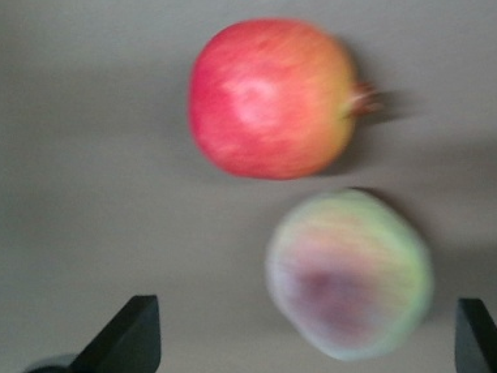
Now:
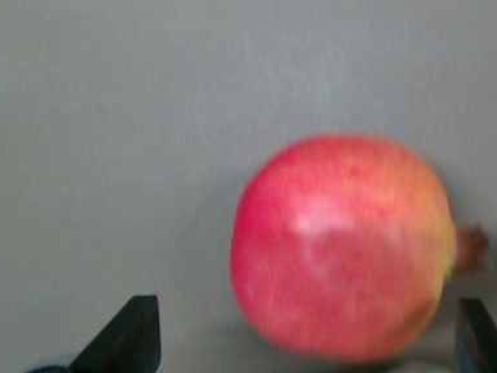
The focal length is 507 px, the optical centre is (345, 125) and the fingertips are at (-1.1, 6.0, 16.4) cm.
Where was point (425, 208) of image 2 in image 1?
[319, 68]
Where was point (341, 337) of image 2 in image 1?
[263, 160]
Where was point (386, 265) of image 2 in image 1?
[290, 109]
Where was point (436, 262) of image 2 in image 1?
[329, 106]
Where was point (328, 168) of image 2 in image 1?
[246, 43]
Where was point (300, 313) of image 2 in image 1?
[234, 146]
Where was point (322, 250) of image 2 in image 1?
[245, 101]
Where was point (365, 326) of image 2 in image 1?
[278, 151]
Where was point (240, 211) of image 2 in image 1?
[192, 81]
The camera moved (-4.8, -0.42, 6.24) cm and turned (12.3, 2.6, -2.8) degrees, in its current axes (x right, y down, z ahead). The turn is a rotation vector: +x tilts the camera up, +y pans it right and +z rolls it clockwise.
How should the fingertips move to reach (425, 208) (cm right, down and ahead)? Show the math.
Match in image 1: (319, 68)
Lens distortion: small
Corrected for the turn = (319, 68) rotated by (-12.3, -2.6, 2.8) degrees = (296, 175)
Parallax in x = 296 − 425 = -129 px
Pixels from centre = 296 − 345 = -49 px
Depth = (focal length × move right − pixels from centre × move ahead) ÷ parallax = (507 × (-4.8) − (-49) × 6.24) ÷ (-129) = (-2433.6 − (-305.76)) ÷ (-129) = -2127.84 ÷ (-129) = 16.5 cm
Right of the camera = (x − centre x) × depth ÷ focal length = (425 − 345) × 16.5 ÷ 507 = 2.6 cm
Down from the camera = (y − centre y) × depth ÷ focal length = (208 − 125) × 16.5 ÷ 507 = 2.7 cm
From the fingertips = (right, down, depth) − fingertips = (2.6, 2.7, 16.5) − (-1.1, 6.0, 16.4) = (3.7, -3.3, 0.1) cm
Between the fingers? no
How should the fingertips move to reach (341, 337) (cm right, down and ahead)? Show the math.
Match in image 1: (263, 160)
Lens distortion: small
Corrected for the turn = (263, 160) rotated by (-12.3, -2.6, 2.8) degrees = (231, 269)
Parallax in x = 231 − 341 = -110 px
Pixels from centre = 231 − 345 = -114 px
Depth = (focal length × move right − pixels from centre × move ahead) ÷ parallax = (507 × (-4.8) − (-114) × 6.24) ÷ (-110) = (-2433.6 − (-711.36)) ÷ (-110) = -1722.24 ÷ (-110) = 15.7 cm
Right of the camera = (x − centre x) × depth ÷ focal length = (341 − 345) × 15.7 ÷ 507 = -0.1 cm
Down from the camera = (y − centre y) × depth ÷ focal length = (337 − 125) × 15.7 ÷ 507 = 6.6 cm
From the fingertips = (right, down, depth) − fingertips = (-0.1, 6.6, 15.7) − (-1.1, 6.0, 16.4) = (1.0, 0.6, -0.7) cm
Between the fingers? yes
